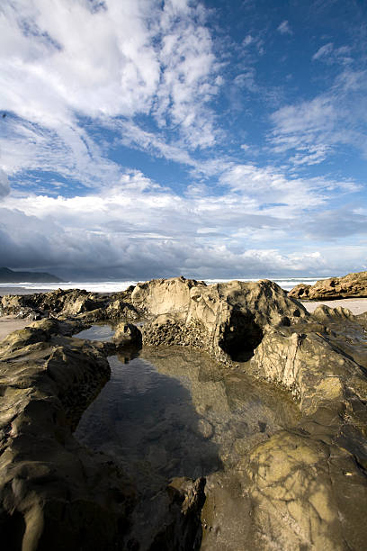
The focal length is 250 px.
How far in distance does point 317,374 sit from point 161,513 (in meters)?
3.20

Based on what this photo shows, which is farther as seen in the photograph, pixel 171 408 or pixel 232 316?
pixel 232 316

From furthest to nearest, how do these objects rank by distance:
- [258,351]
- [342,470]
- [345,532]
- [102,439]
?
[258,351] > [102,439] > [342,470] > [345,532]

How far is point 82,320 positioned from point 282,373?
983cm

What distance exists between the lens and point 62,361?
4621 mm

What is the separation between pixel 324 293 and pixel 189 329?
1419cm

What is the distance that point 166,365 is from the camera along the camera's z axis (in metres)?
6.22

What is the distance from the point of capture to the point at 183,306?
10836 mm

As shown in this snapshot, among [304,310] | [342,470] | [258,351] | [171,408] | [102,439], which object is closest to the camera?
[342,470]

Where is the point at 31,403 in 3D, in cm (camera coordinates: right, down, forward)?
(-170, 143, 280)

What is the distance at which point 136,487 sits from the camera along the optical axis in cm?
254

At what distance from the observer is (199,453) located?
10.4 feet

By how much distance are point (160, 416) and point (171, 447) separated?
2.45 feet

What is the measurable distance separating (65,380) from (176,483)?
2.56 metres

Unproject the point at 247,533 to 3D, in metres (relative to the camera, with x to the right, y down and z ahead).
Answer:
(0.52, 2.08, 2.03)

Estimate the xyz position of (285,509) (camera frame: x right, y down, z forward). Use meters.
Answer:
(0.83, 1.90, 2.05)

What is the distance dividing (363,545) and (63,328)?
30.8 feet

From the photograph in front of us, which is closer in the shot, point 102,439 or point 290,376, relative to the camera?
point 102,439

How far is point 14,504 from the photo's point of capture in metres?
1.67

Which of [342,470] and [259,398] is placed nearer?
[342,470]

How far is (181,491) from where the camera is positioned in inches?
96.6

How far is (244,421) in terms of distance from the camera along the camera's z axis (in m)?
3.81

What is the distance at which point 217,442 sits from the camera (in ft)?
11.0
